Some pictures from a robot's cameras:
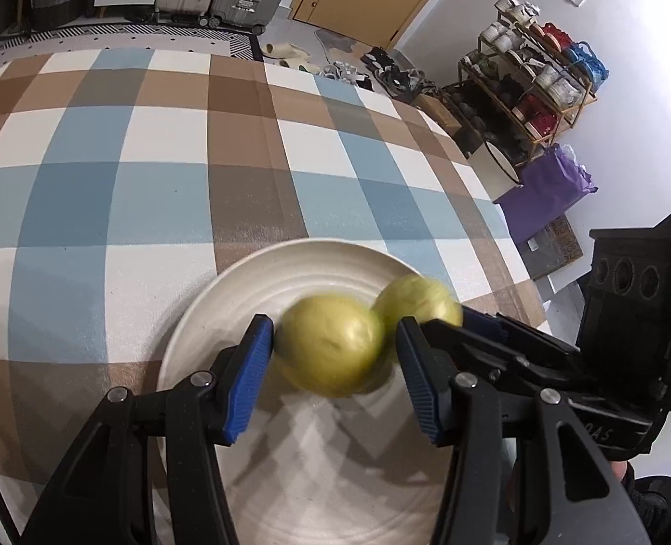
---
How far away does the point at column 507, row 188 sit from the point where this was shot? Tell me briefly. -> 112.4 cm.
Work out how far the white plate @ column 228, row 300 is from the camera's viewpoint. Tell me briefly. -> Looks like 13.7 cm.
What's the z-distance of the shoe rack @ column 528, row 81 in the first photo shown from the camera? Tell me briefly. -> Its depth is about 105.8 cm.
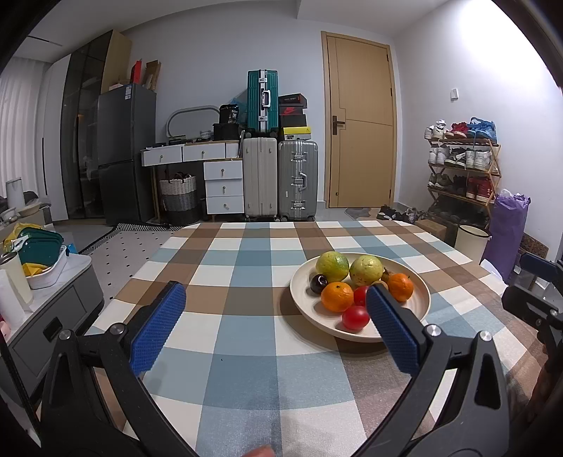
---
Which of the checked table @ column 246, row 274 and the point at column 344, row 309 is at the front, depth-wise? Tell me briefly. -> The point at column 344, row 309 is in front.
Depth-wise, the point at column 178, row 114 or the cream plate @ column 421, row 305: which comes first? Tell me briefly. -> Should be the cream plate @ column 421, row 305.
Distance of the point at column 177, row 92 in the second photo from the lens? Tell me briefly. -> Around 211.0 cm.
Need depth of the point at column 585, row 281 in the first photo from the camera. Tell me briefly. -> Its depth is about 159.9 cm.
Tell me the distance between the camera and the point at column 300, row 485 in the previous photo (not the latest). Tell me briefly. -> 12.5 cm.
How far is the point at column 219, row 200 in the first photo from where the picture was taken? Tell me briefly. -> It's roughly 18.2 cm from the lens.
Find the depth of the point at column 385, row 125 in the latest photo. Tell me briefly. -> Its depth is about 238.0 cm.
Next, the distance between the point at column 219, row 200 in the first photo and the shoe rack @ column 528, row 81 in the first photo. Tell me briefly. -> approx 167.3 cm
